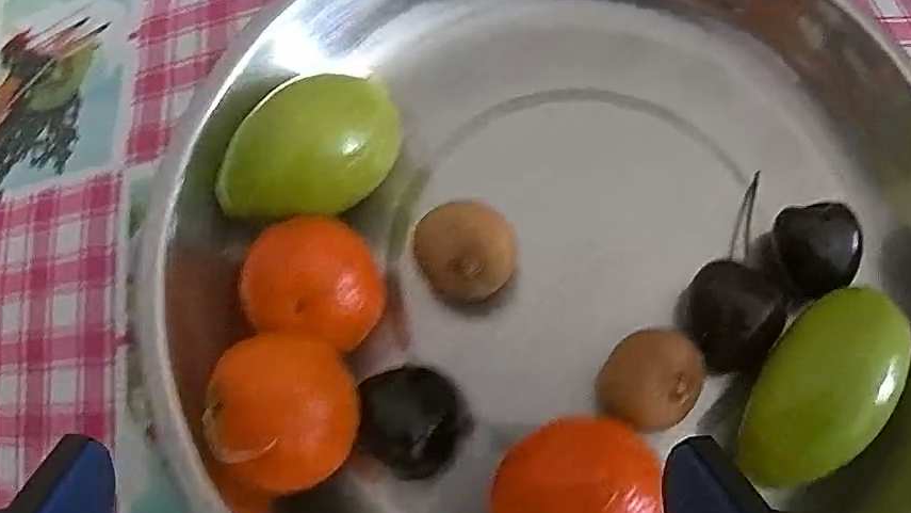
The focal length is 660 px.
If the brown kiwi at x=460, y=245 were nudged slightly rightward in the image, would it get farther sideways from the green mango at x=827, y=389?
a: yes
b: no
Answer:
b
Turned a quarter turn clockwise, would the green mango sit above the small brown fruit at x=650, y=380 in the picture?
a: yes
b: no
Answer:
b
To crop the brown kiwi out of this picture while leaving the small brown fruit at x=650, y=380 in, which edge, left or right, should the crop come from?
a: left
b: right
Answer:
a
Which is nearer to bumping into the bottom border of the picture: the green mango or the brown kiwi?
a: the green mango
b: the brown kiwi
Answer:
a
